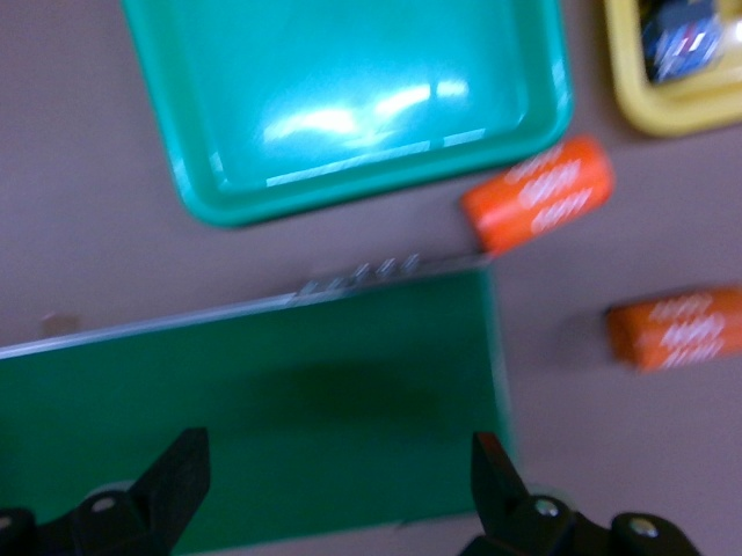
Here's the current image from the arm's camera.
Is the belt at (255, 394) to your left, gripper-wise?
yes
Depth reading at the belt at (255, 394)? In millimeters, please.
258
